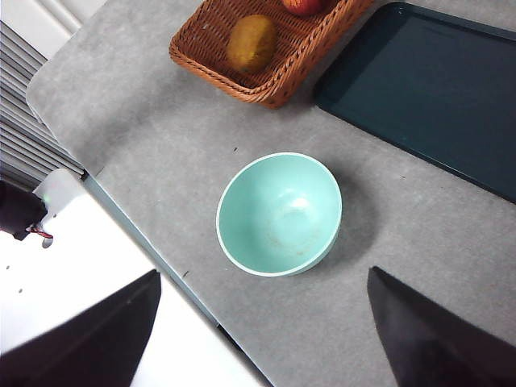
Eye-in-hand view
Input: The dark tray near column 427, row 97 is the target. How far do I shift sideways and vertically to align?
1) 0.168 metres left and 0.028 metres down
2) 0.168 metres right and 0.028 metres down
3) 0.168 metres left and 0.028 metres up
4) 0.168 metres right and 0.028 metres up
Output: 4
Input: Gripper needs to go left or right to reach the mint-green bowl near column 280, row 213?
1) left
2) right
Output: 2
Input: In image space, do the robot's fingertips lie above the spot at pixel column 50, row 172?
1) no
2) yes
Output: 1
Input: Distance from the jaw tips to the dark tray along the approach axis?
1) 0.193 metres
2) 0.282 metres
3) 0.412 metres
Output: 2
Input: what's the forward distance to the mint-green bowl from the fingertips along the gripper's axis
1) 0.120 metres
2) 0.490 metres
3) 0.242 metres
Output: 3
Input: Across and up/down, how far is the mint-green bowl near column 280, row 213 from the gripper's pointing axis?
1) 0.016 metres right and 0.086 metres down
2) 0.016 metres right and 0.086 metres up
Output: 1
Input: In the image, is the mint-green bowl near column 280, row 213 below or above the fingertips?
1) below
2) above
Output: 2
